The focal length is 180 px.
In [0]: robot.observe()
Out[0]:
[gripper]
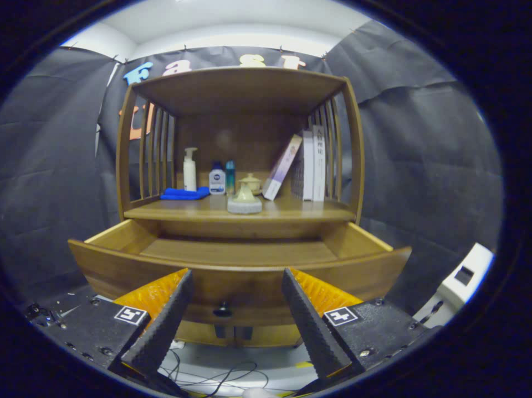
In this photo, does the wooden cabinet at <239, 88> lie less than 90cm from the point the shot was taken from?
Yes
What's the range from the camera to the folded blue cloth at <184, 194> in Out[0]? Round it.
About 52cm
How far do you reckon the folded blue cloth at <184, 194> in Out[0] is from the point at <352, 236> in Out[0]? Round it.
About 48cm
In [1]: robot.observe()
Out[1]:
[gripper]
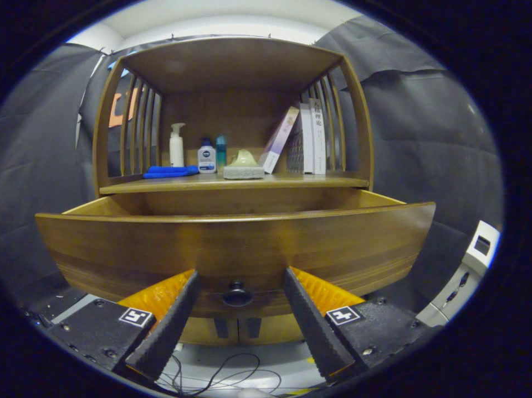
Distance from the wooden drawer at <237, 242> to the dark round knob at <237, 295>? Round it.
About 6cm
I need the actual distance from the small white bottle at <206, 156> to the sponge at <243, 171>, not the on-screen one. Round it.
About 31cm
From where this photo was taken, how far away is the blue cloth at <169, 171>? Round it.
About 44cm
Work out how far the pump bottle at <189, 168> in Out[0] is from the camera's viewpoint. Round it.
About 57cm
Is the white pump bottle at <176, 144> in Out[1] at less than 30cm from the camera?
No
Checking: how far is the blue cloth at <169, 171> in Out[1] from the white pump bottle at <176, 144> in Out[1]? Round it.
About 12cm
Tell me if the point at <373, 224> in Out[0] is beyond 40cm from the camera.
Yes
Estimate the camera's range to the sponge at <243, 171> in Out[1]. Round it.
About 30cm
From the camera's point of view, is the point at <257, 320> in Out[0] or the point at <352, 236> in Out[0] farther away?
The point at <352, 236> in Out[0]
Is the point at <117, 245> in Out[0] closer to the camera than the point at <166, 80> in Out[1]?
Yes
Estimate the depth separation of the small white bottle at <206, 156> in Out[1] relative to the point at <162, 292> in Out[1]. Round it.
About 46cm
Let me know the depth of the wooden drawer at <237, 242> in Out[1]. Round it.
About 13cm
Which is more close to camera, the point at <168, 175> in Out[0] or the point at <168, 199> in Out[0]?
The point at <168, 199> in Out[0]
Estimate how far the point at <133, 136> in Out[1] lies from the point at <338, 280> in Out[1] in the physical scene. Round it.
About 56cm
